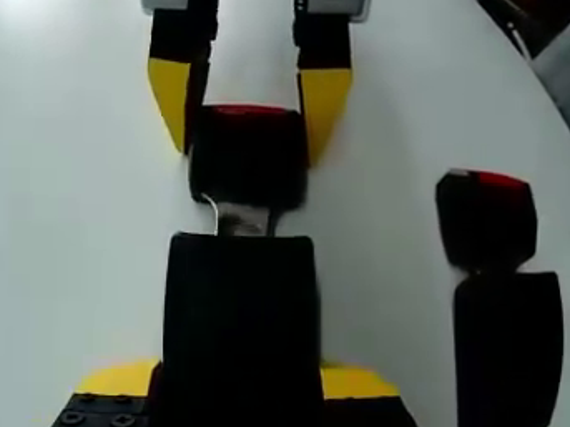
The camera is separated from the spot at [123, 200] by 15.1 centimetres.
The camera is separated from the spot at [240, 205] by 15.1 centimetres.
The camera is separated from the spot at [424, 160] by 18.6 centimetres.
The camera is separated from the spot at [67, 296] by 12.6 centimetres.
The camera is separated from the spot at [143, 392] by 8.0 centimetres.
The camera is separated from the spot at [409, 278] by 15.1 centimetres.
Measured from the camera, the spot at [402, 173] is 17.9 centimetres away.
